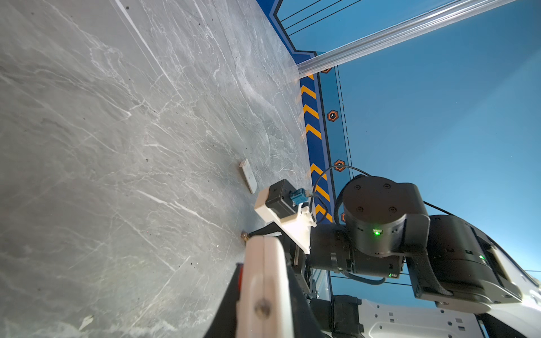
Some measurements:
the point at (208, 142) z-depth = 26.2 cm
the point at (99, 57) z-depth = 16.0 cm
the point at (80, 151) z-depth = 14.1 cm
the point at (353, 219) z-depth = 19.5 cm
